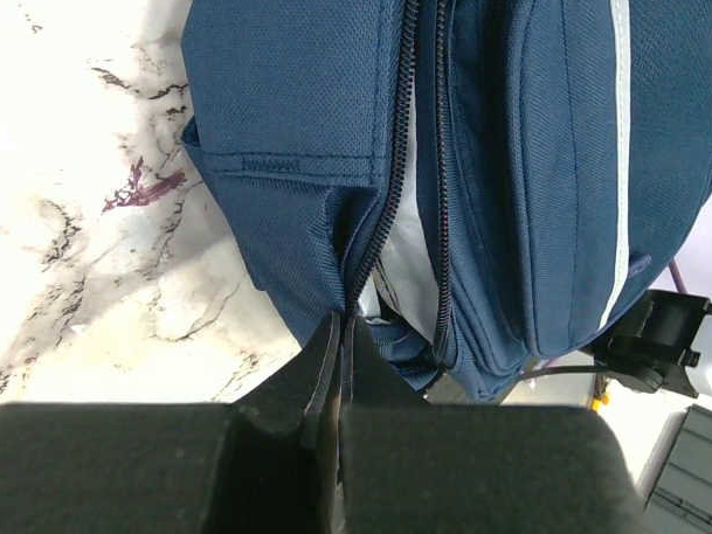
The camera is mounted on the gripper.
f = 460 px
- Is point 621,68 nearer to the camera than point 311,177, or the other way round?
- Point 311,177.
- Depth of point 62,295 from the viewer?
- 146mm.
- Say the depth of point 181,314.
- 179mm.
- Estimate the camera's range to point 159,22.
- 140mm.
